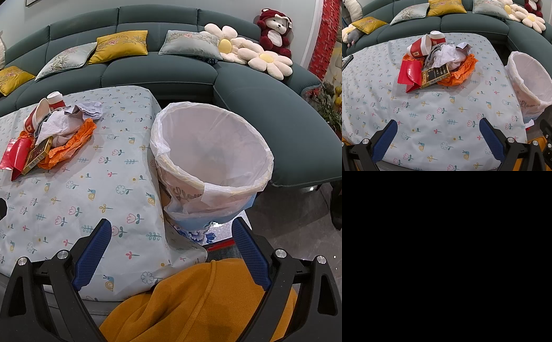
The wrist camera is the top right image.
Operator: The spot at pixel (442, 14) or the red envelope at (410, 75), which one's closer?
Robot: the red envelope at (410, 75)
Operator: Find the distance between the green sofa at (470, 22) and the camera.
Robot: 0.793 m
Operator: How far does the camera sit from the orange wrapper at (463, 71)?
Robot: 0.285 m
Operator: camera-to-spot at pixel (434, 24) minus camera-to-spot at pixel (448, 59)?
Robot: 0.534 m
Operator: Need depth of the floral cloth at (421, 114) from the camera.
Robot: 0.234 m
